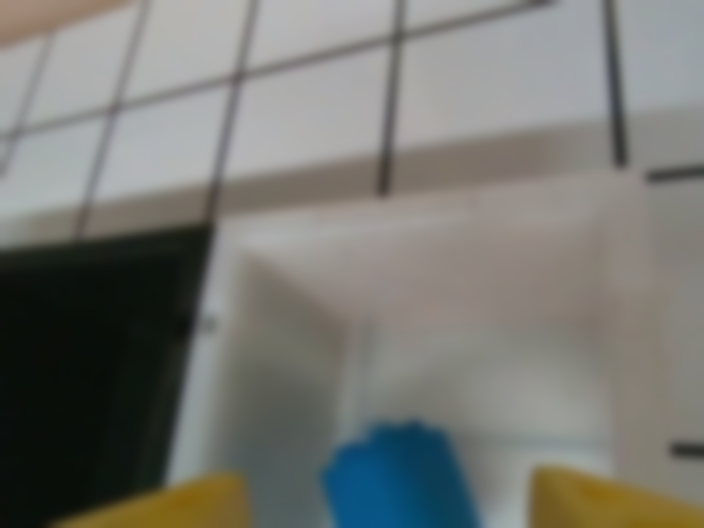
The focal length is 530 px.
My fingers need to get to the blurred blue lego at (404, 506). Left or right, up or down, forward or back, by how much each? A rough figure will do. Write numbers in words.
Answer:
one centimetre right; five centimetres down; four centimetres forward
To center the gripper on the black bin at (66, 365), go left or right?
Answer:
left
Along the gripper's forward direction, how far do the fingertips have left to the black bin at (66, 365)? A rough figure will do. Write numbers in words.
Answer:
thirteen centimetres
